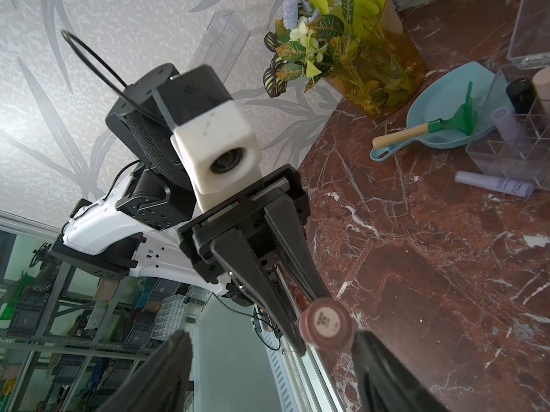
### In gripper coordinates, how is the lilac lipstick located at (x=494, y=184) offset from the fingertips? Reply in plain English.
Shift 0.290 m to the right, 0.022 m down and 0.222 m forward.

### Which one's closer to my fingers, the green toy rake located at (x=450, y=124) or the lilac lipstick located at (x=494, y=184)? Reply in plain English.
The closer one is the lilac lipstick.

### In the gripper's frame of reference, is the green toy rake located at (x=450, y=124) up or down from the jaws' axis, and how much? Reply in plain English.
The TCP, moving up or down in the gripper frame to center on the green toy rake located at (x=450, y=124), needs to go 0.032 m up.

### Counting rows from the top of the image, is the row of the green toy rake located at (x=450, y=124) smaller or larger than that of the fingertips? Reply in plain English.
The row number is smaller for the green toy rake located at (x=450, y=124).

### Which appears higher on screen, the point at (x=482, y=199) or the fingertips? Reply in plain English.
In the picture, the point at (x=482, y=199) appears higher than the fingertips.

